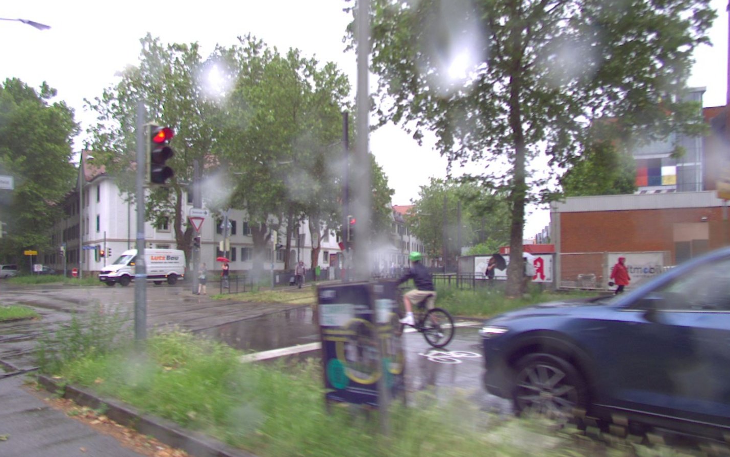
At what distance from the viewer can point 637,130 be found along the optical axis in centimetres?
1864

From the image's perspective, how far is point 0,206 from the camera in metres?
49.9

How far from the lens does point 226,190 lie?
3178cm

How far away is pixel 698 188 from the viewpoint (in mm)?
27009

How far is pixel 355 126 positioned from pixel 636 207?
92.7ft

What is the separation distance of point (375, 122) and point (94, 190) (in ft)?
185

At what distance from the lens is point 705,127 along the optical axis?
16722 mm

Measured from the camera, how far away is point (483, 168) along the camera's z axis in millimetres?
15844

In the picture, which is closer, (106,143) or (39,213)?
(106,143)

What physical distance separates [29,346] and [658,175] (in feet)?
176

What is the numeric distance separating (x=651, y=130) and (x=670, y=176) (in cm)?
3944

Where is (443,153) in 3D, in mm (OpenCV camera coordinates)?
(3023, -2804, 19992)

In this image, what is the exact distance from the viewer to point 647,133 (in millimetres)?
16013

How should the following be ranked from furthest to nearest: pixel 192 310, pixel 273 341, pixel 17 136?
pixel 17 136, pixel 273 341, pixel 192 310

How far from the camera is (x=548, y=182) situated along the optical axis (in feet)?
52.9

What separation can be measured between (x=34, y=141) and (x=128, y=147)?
18695mm

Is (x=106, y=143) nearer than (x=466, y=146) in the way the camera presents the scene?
No

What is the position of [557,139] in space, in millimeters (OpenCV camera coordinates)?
(7605, -3390, 20600)

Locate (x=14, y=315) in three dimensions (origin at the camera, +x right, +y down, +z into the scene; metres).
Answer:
(-9.29, 2.24, 13.08)

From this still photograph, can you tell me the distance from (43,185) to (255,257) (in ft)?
72.5

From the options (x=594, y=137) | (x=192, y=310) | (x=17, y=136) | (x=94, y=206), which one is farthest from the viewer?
(x=94, y=206)

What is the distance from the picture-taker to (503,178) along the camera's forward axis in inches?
624

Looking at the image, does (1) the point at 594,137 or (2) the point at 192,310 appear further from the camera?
(1) the point at 594,137
